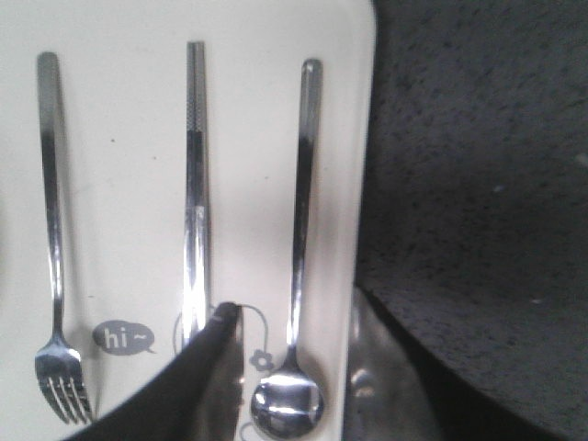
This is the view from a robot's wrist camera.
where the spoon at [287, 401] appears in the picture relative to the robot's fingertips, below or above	below
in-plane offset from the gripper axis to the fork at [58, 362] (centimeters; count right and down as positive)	[-11.6, 7.5]
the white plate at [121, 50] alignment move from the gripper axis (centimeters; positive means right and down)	[-8.6, -6.6]
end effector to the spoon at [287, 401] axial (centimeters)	7.6
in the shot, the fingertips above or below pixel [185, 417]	above
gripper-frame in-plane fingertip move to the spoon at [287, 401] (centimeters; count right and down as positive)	[-0.6, 9.3]
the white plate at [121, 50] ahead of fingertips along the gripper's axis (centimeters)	13.5
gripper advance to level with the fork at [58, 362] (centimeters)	8.1
